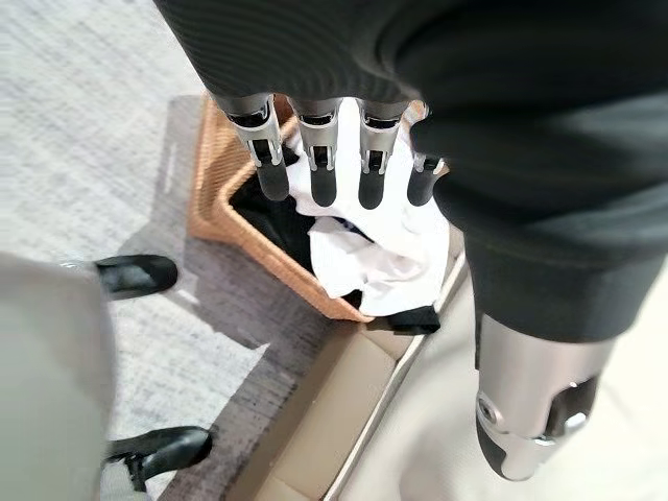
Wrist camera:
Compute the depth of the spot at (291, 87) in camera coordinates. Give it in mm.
79 millimetres
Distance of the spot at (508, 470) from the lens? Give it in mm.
104 millimetres
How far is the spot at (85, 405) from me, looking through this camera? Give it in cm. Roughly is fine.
11 centimetres
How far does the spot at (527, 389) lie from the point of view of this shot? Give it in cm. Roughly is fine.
8 centimetres
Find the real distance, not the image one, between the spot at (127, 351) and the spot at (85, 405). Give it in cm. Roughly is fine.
50 centimetres
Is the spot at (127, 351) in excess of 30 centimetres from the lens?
yes
